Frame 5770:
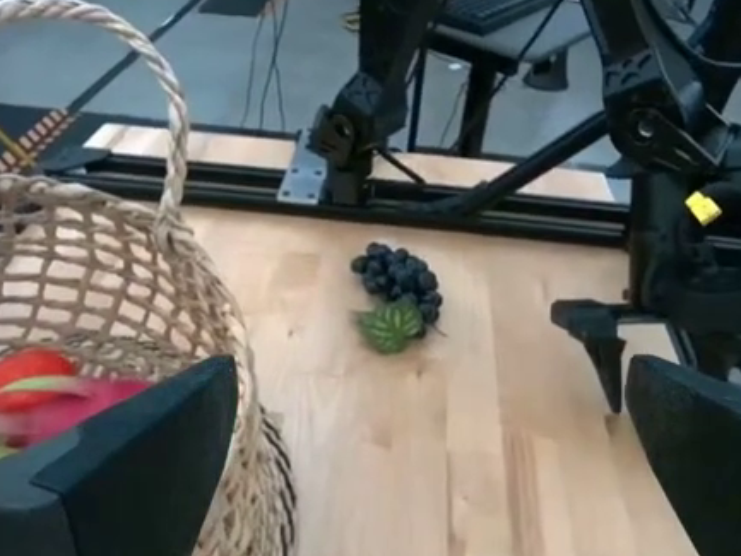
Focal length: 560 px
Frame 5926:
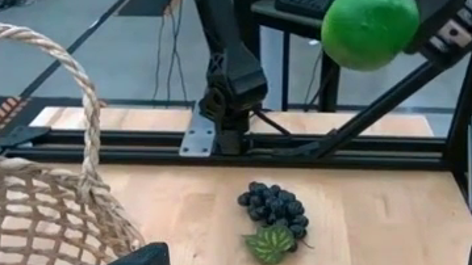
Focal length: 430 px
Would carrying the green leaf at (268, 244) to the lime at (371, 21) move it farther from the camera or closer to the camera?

closer

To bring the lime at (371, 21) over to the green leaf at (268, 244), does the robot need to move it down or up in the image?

down

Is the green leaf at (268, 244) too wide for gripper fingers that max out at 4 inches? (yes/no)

no

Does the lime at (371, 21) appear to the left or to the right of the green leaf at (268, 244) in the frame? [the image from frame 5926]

right

